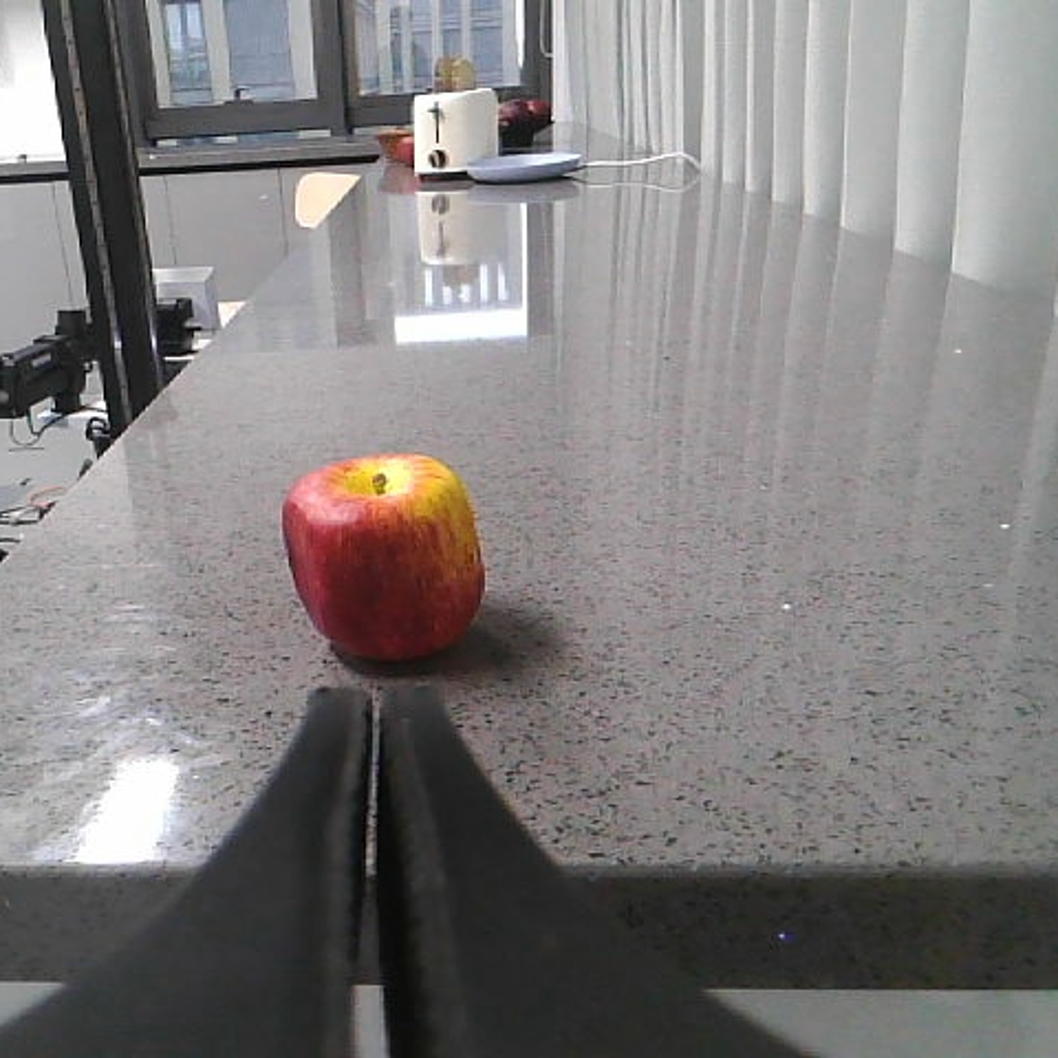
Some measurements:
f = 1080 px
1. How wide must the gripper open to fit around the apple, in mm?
65
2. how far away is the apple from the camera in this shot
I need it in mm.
357
